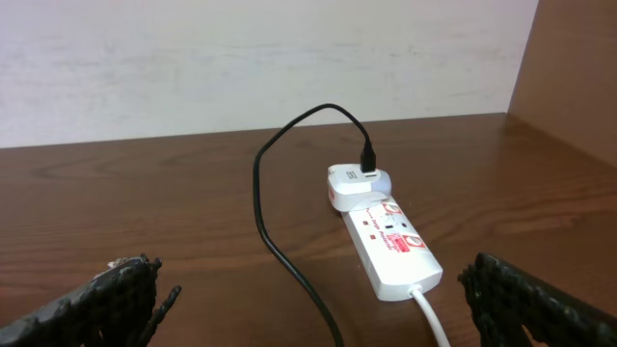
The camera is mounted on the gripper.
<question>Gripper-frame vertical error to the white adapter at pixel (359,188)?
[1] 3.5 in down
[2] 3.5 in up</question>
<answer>1</answer>
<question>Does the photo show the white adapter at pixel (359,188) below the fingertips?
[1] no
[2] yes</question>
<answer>1</answer>
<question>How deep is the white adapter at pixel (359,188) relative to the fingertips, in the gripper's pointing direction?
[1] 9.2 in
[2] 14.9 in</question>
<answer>1</answer>
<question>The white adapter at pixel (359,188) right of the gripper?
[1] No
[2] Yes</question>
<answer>2</answer>
